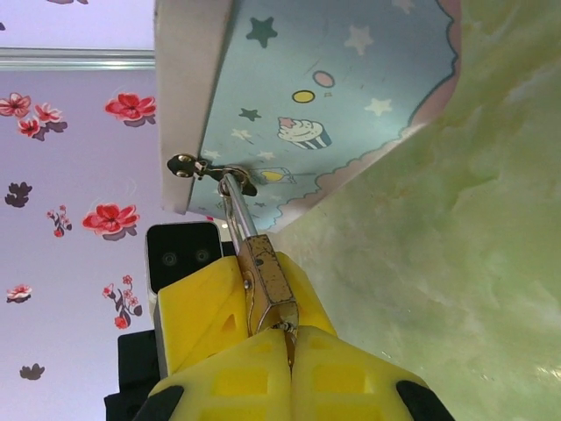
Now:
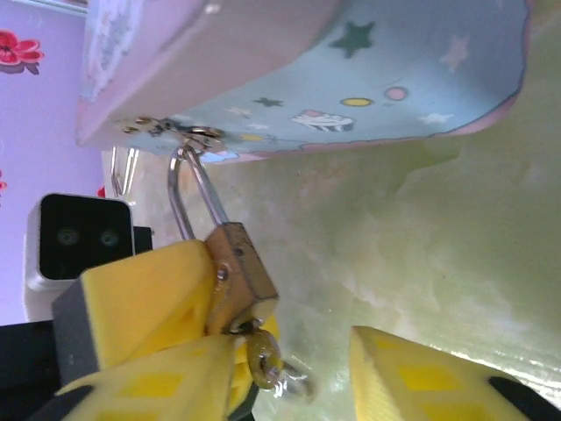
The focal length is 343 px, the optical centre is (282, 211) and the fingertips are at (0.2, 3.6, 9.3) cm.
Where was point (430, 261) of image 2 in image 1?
[487, 266]
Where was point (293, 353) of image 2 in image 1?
[382, 349]
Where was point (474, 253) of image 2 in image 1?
[521, 257]
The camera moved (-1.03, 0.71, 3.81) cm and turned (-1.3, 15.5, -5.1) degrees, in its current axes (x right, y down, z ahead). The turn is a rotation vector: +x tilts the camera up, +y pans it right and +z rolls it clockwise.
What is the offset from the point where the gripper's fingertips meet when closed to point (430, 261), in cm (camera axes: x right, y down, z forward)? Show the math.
In image 1: (487, 266)
Lens distortion: small
Corrected for the turn = (487, 266) rotated by (1.3, -15.5, 5.1) degrees = (371, 265)
Disparity in x = 371 - 430 = -59 px
Pixels from centre = 371 - 282 = 89 px
Depth = (focal length * move right - pixels from centre * move ahead) / disparity = (343 * (-1.03) - 89 * 3.81) / (-59) = (-353.29 - 339.09) / (-59) = -692.38 / (-59) = 11.7 cm
Right of the camera = (x - centre x) * depth / focal length = (430 - 282) * 11.7 / 343 = 5.0 cm
Down from the camera = (y - centre y) * depth / focal length = (261 - 211) * 11.7 / 343 = 1.7 cm
From the fingertips = (right, down, depth) - fingertips = (5.0, 1.7, 11.7) - (0.2, 3.6, 9.3) = (4.8, -1.9, 2.4) cm
Would closing now pinch that exact spot? no
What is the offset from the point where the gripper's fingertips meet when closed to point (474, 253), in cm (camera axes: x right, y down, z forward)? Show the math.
In image 1: (521, 257)
Lens distortion: small
Corrected for the turn = (521, 257) rotated by (1.3, -15.5, 5.1) degrees = (398, 258)
Disparity in x = 398 - 474 = -76 px
Pixels from centre = 398 - 282 = 116 px
Depth = (focal length * move right - pixels from centre * move ahead) / disparity = (343 * (-1.03) - 116 * 3.81) / (-76) = (-353.29 - 441.96) / (-76) = -795.25 / (-76) = 10.5 cm
Right of the camera = (x - centre x) * depth / focal length = (474 - 282) * 10.5 / 343 = 5.9 cm
Down from the camera = (y - centre y) * depth / focal length = (253 - 211) * 10.5 / 343 = 1.3 cm
From the fingertips = (right, down, depth) - fingertips = (5.9, 1.3, 10.5) - (0.2, 3.6, 9.3) = (5.7, -2.3, 1.2) cm
Would closing now pinch that exact spot? no
